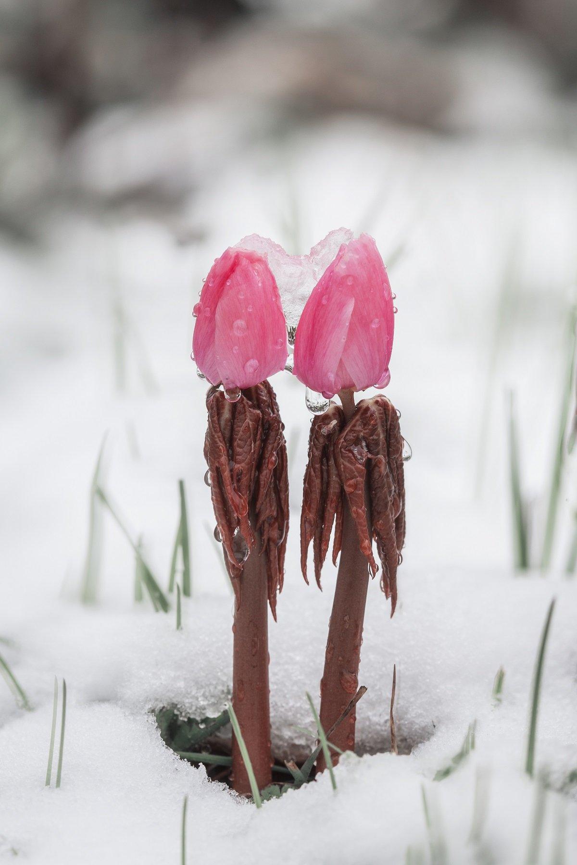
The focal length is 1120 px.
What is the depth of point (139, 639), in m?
0.322
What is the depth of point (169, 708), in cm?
30.2
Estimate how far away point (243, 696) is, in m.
0.274
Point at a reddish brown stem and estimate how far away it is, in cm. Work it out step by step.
Location: (345, 627)
Endpoints: (335, 762), (350, 391)
Size in the image = √((350 - 335)² + (762 - 391)²) = 371 px
Actual size ≈ 8.8 cm
Depth = focal length × actual size / size in the image = 1120 × 8.8 / 371 = 26.6 cm
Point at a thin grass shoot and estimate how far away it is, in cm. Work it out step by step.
Location: (537, 693)
Endpoints: (529, 774), (553, 599)
Size in the image = √((553 - 529)² + (774 - 599)²) = 177 px
Actual size ≈ 3.6 cm
Depth = focal length × actual size / size in the image = 1120 × 3.6 / 177 = 22.8 cm
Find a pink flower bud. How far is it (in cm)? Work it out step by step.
Location: (347, 323)
Endpoints: (331, 395), (366, 234)
Size in the image = √((366 - 331)² + (395 - 234)²) = 165 px
Actual size ≈ 3.4 cm
Depth = focal length × actual size / size in the image = 1120 × 3.4 / 165 = 23.1 cm
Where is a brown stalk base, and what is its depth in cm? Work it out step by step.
Location: (249, 551)
Endpoints: (249, 389), (249, 793)
Size in the image = 793 - 389 = 404 px
Actual size ≈ 9.3 cm
Depth = focal length × actual size / size in the image = 1120 × 9.3 / 404 = 25.8 cm
